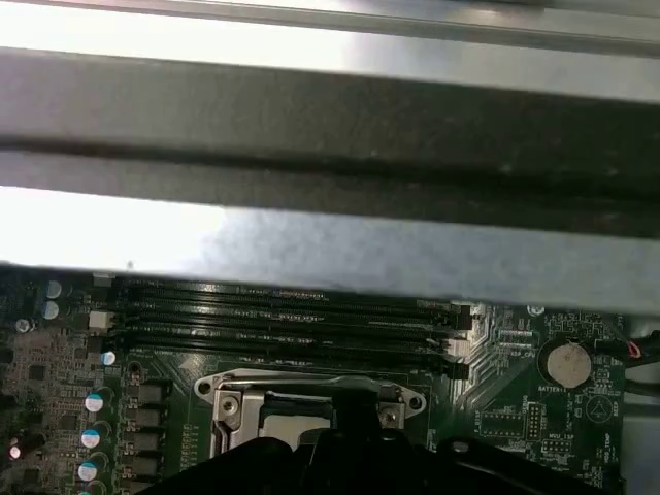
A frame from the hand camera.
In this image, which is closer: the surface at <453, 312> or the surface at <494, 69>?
Weighing the surface at <453, 312> against the surface at <494, 69> for camera distance, the nearer is the surface at <453, 312>.
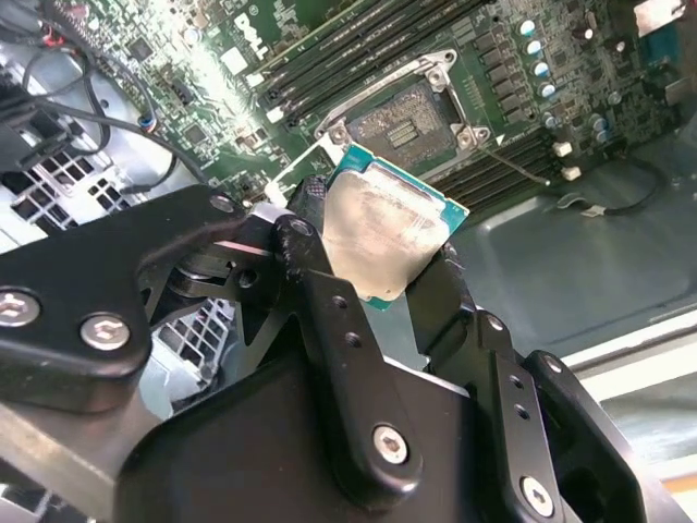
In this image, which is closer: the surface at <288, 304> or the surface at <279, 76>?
Weighing the surface at <288, 304> against the surface at <279, 76> for camera distance, the nearer is the surface at <288, 304>.
